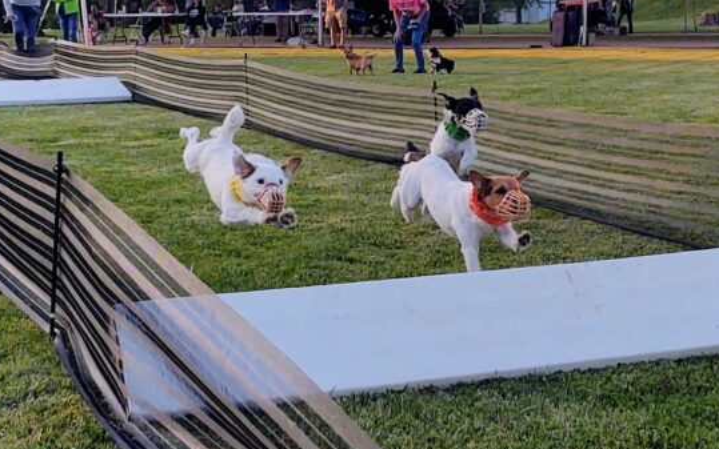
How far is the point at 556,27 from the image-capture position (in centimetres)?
2539

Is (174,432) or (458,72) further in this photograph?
(458,72)

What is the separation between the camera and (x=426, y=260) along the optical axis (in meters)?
6.02

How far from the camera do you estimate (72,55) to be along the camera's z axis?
17649mm

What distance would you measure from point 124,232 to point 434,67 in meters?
13.5

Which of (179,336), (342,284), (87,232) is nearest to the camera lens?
(179,336)

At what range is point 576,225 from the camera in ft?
23.0

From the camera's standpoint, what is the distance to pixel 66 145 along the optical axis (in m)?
10.1

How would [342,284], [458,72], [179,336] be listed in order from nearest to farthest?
[179,336] < [342,284] < [458,72]

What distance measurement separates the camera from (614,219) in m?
7.12

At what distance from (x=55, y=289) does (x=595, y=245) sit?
11.0ft

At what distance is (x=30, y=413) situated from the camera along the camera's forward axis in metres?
3.80

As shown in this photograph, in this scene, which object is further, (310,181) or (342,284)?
(310,181)

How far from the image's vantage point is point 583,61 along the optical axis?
20253 mm

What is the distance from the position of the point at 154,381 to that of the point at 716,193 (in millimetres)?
4396

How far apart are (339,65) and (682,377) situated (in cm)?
1631

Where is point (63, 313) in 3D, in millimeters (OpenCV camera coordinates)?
(-1265, 382, 4499)

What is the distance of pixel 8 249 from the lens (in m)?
5.25

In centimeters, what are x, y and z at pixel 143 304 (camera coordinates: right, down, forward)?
(-72, 27, 352)

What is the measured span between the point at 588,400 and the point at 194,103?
9808mm

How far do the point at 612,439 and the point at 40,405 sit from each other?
2.04m

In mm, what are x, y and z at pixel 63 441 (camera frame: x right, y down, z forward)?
(-1000, 735, 3565)

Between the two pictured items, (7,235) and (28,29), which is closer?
(7,235)
